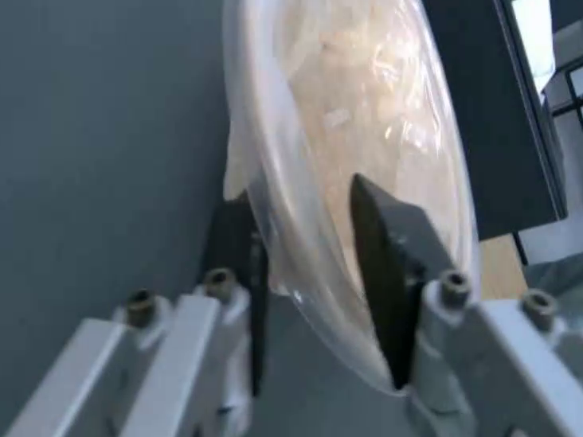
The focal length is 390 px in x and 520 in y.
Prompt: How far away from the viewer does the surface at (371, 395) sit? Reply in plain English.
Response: The z-distance from the camera to the surface at (371, 395) is 23.8 centimeters.

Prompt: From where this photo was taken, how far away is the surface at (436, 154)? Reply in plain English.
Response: The depth of the surface at (436, 154) is 17.7 centimeters.

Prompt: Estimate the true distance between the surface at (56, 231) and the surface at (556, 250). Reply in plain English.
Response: Measured in 3D, the distance from the surface at (56, 231) to the surface at (556, 250) is 298.9 centimeters.

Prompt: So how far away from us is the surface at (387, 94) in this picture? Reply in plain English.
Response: Looking through the camera, the surface at (387, 94) is about 16.5 centimeters away.

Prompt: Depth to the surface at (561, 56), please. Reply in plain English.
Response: The distance from the camera to the surface at (561, 56) is 206.5 centimeters.

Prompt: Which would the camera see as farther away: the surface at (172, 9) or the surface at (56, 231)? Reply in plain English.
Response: Seen from the camera, of the surface at (172, 9) and the surface at (56, 231) the further one is the surface at (172, 9).

